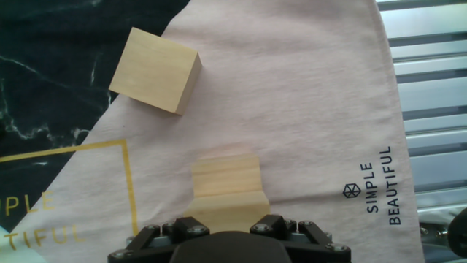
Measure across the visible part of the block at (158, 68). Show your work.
Real span ≈ 5.8 cm
Edge pixels: (146, 102), (169, 40)
Span in the image = √((169 - 146)² + (102 - 40)²) = 66 px
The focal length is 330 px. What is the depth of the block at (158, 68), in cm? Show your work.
Depth = focal length · real span / span in the image = 330 · 5.8 / 66 = 29.0 cm
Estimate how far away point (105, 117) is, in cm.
34.2
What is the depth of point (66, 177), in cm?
34.0
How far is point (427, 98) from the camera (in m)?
0.357
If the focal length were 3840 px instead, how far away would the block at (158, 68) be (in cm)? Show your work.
Depth = focal length · real span / span in the image = 3840 · 5.8 / 66 = 337.5 cm
